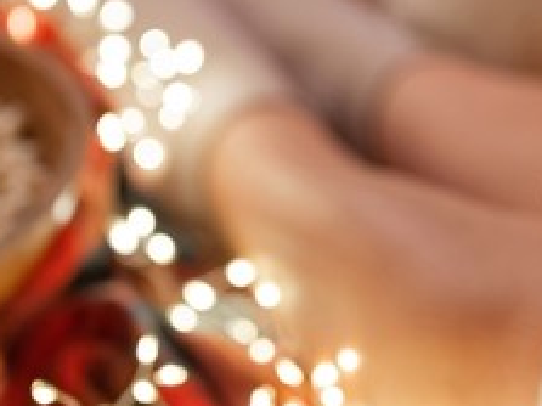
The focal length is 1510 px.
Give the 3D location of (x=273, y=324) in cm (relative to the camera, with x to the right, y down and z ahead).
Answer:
(0, 7, 86)

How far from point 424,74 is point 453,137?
0.20 feet

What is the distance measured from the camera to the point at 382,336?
0.80 m

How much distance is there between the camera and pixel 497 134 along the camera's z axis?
90 centimetres

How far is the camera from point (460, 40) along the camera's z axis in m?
0.98

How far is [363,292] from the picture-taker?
82 centimetres

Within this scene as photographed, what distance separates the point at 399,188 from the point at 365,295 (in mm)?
90

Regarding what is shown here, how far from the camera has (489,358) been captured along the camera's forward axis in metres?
0.75

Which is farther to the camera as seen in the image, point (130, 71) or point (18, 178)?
point (130, 71)

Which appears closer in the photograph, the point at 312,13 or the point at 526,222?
the point at 526,222

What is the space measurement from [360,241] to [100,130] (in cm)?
19

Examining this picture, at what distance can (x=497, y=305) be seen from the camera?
758 mm

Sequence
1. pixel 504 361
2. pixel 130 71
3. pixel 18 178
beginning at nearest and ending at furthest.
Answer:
pixel 504 361 → pixel 18 178 → pixel 130 71

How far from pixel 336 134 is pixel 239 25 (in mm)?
112

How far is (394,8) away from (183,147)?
182 millimetres

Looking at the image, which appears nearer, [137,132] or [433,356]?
[433,356]

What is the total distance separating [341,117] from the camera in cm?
104

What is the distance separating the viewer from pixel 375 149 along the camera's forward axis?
1.01m

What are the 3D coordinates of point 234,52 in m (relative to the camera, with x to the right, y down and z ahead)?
(-0.02, -0.10, 1.01)

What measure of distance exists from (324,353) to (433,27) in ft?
0.90

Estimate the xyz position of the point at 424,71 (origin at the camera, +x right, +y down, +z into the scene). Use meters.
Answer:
(0.10, -0.08, 0.98)

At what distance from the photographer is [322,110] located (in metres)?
1.05

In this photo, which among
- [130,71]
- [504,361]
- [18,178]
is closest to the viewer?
[504,361]
